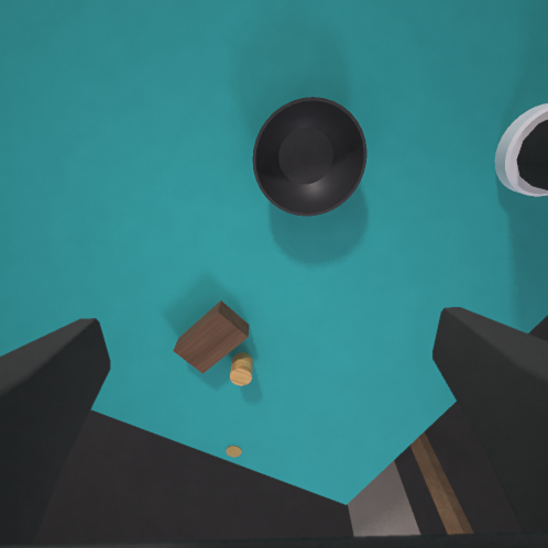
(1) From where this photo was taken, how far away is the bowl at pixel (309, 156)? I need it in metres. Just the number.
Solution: 0.352
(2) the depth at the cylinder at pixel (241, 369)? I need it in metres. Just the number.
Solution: 0.437
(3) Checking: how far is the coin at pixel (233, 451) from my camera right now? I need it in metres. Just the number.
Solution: 0.550
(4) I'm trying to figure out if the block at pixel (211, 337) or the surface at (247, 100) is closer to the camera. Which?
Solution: surface at (247, 100)
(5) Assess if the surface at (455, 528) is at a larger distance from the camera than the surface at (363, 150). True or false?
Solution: true
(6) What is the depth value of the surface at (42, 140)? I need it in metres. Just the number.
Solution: 0.345
